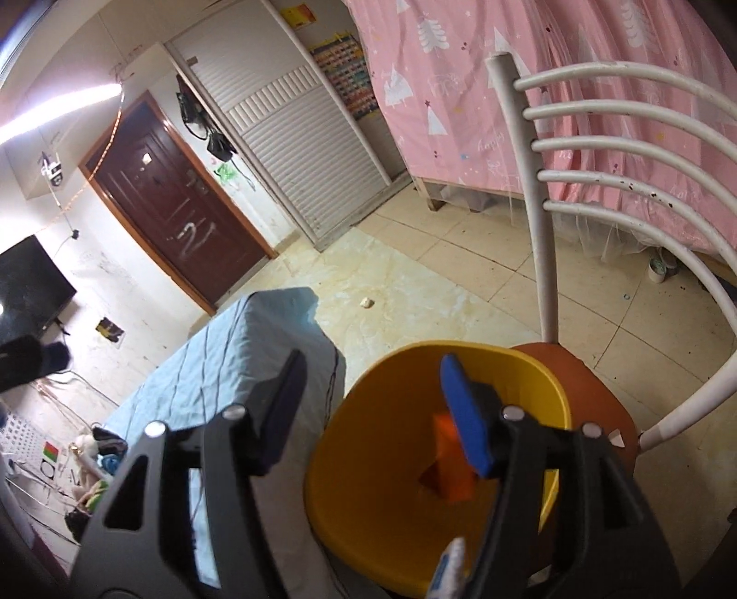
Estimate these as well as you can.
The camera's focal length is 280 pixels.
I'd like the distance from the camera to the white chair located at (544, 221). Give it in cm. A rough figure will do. about 29 centimeters
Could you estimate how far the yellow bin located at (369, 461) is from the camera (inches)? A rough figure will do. about 11 inches
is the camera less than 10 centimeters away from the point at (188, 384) no
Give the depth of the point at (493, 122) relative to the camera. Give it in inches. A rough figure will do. about 34 inches
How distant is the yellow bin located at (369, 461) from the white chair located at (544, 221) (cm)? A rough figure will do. about 35 centimeters
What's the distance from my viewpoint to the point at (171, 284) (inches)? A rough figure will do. about 84 inches
